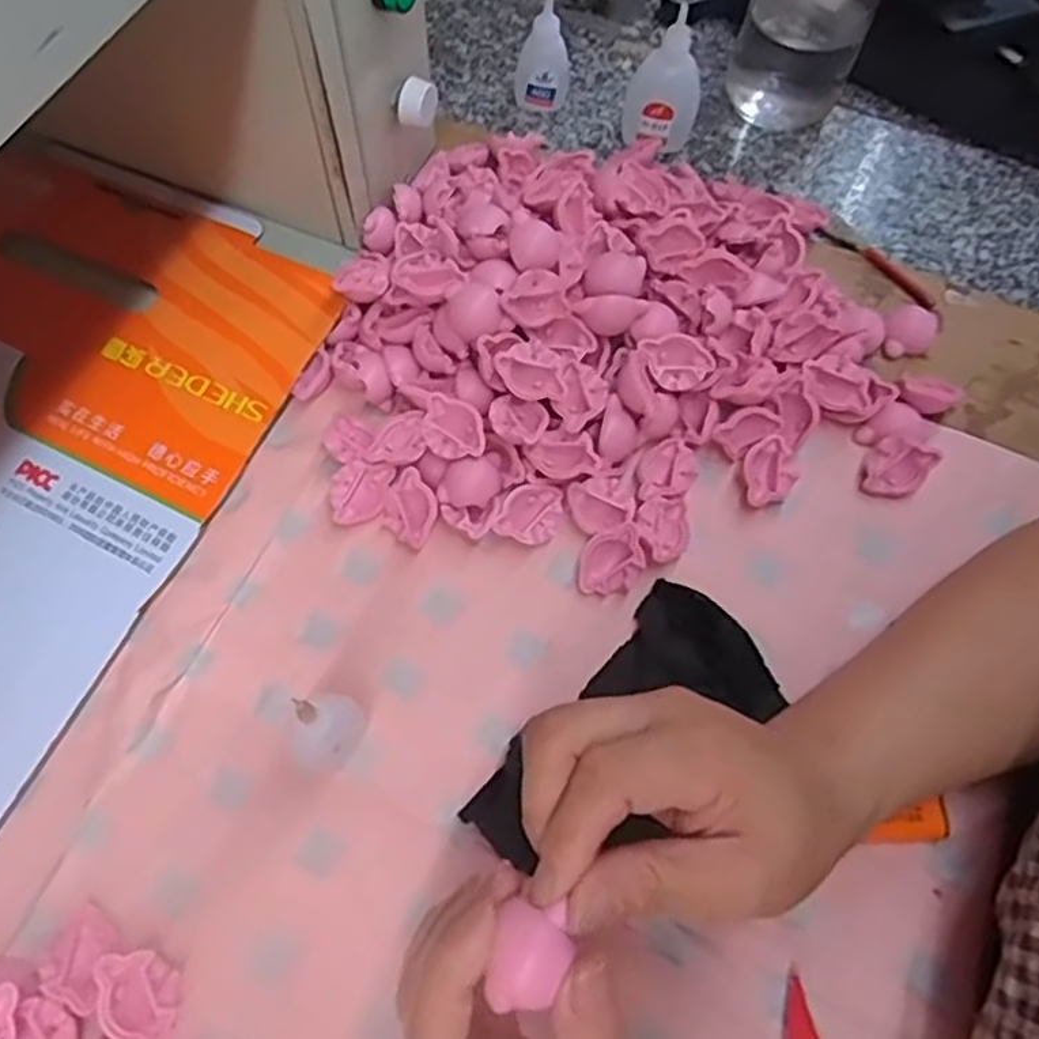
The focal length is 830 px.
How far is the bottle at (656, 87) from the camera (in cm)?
51.4
